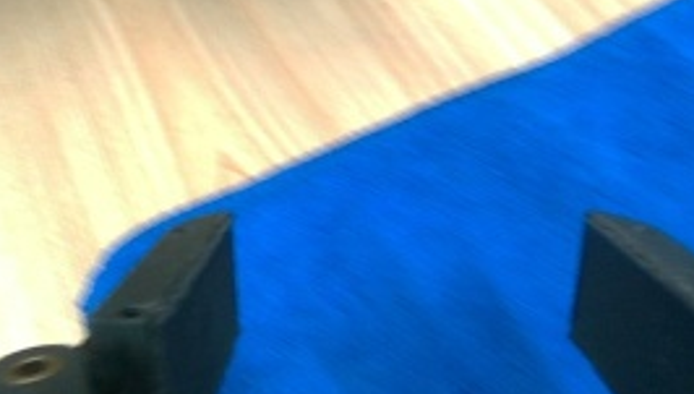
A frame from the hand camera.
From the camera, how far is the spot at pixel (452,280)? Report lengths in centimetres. About 13.9 centimetres
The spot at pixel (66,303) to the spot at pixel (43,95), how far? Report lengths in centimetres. About 7.0 centimetres
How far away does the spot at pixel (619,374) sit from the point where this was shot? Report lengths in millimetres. About 82 millimetres
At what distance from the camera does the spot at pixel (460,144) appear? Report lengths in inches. About 6.1 inches
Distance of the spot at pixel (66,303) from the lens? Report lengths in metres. About 0.145 metres
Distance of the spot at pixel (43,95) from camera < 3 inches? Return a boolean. False
